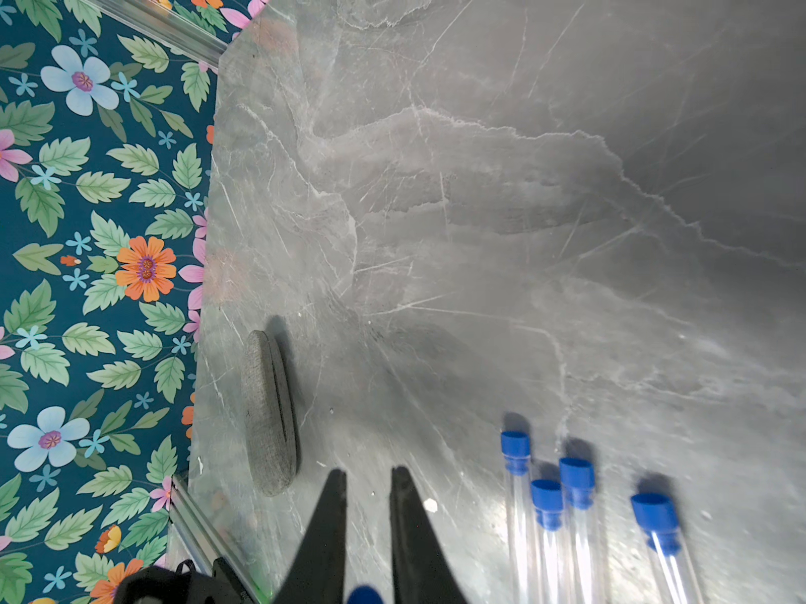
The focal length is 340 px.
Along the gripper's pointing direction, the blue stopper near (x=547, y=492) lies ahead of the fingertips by 5.7 cm.
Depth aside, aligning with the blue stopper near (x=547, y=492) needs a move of 10.0 cm to the right and 8.2 cm down.
